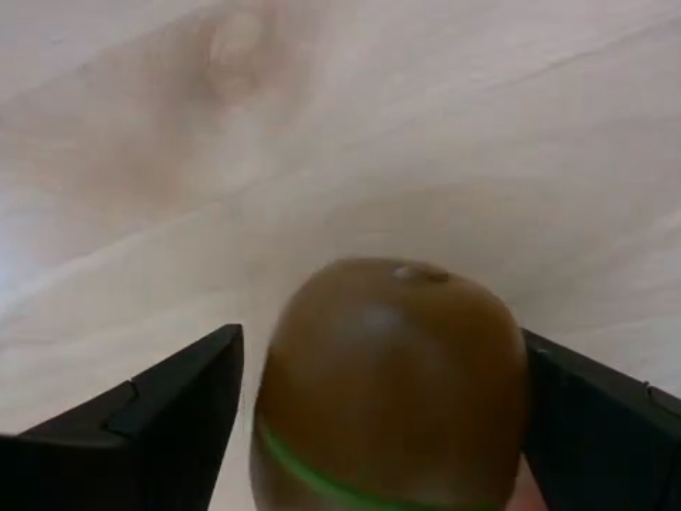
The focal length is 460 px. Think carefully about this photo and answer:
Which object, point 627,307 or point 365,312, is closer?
point 365,312

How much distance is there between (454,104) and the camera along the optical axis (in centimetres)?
9.1

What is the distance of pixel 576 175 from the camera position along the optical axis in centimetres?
9.7

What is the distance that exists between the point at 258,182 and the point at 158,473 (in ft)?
0.18

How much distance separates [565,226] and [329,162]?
2.02 inches

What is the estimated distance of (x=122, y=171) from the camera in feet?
0.31

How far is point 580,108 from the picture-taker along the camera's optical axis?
0.310 feet

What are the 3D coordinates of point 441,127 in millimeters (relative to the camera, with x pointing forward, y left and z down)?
(92, -20, -25)

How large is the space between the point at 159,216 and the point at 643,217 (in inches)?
3.98

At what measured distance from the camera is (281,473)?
0.08m

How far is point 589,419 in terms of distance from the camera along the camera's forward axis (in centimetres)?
6.7

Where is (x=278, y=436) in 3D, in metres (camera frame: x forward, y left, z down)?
(0.082, 0.011, 0.033)

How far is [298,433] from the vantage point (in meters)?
0.08

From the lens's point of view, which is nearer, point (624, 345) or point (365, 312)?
point (365, 312)

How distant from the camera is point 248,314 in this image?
0.10m

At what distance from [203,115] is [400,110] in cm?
3.9
